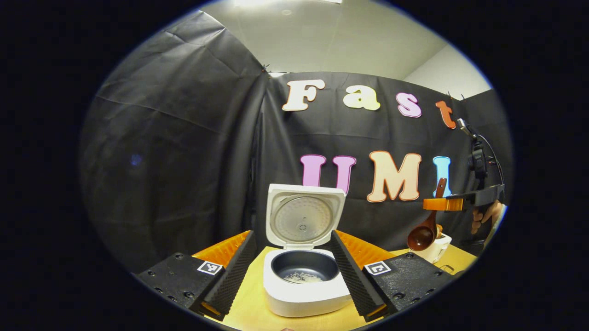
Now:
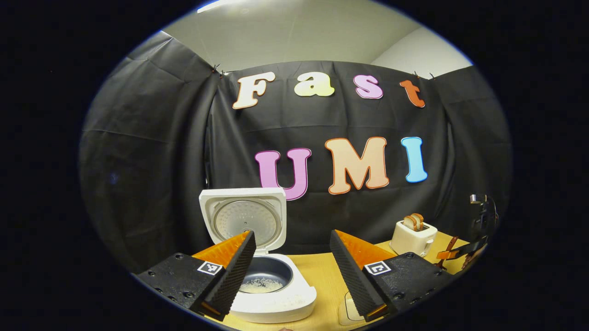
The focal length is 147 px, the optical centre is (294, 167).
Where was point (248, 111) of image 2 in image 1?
[297, 115]
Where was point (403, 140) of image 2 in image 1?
[435, 159]
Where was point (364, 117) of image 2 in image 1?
[404, 134]
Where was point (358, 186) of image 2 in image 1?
[392, 197]
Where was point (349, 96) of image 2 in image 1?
[392, 112]
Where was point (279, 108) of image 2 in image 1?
[328, 115]
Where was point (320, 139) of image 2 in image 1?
[365, 150]
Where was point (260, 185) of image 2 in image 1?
[303, 186]
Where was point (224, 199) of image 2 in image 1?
[292, 194]
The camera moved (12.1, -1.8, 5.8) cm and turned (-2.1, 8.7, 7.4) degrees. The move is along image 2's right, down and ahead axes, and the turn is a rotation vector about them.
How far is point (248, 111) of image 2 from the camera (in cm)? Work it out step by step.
Same point in image 1: (297, 115)
Lens distortion: too large to triangulate
Depth ≈ 79.8 cm
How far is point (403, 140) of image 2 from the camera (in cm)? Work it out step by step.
Same point in image 1: (435, 159)
Lens distortion: too large to triangulate
Depth ≈ 63.4 cm
